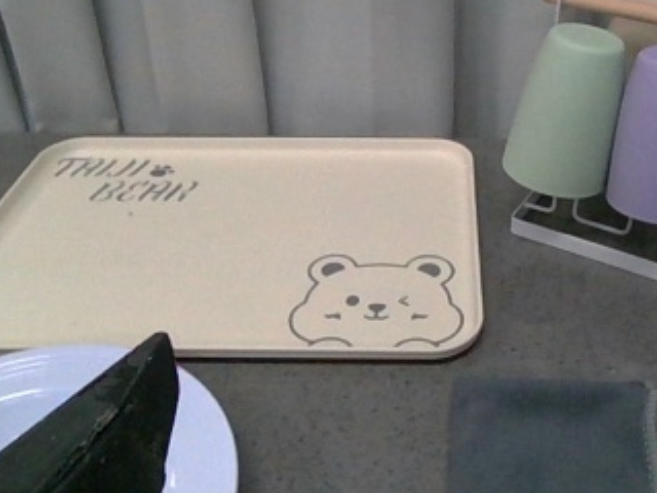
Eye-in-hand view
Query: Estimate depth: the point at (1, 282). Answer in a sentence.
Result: The z-distance from the camera to the point at (1, 282) is 62.9 centimetres.
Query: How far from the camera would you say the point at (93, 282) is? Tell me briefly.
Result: The point at (93, 282) is at a depth of 62.1 centimetres.
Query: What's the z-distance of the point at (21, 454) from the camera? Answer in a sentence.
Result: From the viewpoint of this photo, the point at (21, 454) is 8.2 centimetres away.
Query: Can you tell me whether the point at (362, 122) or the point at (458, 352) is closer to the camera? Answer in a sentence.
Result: Between the point at (458, 352) and the point at (362, 122), the nearer to the camera turns out to be the point at (458, 352).
